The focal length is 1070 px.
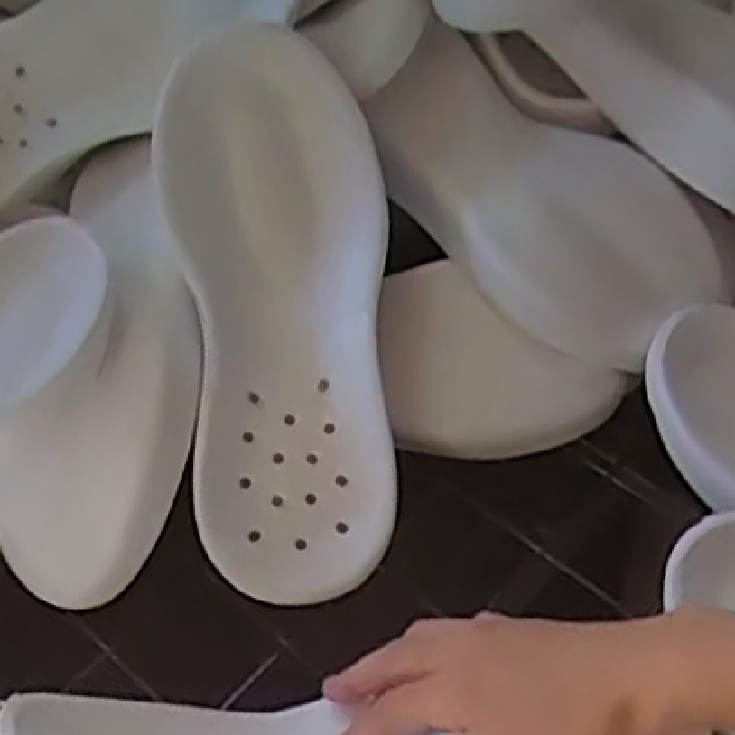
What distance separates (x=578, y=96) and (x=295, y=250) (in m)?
0.201

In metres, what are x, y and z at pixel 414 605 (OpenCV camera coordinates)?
(0.025, 0.130, 0.593)

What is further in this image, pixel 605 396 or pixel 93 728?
pixel 605 396

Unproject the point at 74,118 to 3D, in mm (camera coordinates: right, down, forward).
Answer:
(-182, -155, 658)

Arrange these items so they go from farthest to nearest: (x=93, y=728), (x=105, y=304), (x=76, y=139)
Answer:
(x=76, y=139) > (x=105, y=304) > (x=93, y=728)

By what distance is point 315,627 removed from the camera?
57.2cm

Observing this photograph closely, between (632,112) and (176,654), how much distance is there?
39.9cm

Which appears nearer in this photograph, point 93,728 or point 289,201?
point 93,728

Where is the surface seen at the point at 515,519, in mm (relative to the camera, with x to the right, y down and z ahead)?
(84, 87, 622)

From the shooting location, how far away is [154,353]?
0.582 meters

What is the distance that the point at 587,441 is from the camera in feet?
2.096

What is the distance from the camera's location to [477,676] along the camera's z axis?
0.433 metres

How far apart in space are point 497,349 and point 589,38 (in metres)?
0.185

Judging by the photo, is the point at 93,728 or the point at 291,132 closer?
the point at 93,728

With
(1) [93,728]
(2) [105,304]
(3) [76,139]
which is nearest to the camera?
(1) [93,728]

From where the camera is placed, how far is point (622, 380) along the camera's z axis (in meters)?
0.619

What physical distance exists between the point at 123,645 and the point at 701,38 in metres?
0.477

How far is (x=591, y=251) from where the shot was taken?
1.984ft

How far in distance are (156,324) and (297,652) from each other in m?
0.191

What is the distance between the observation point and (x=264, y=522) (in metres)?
0.580

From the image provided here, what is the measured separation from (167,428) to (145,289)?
0.077 metres

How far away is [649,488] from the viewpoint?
0.641 metres

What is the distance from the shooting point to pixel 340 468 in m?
0.590
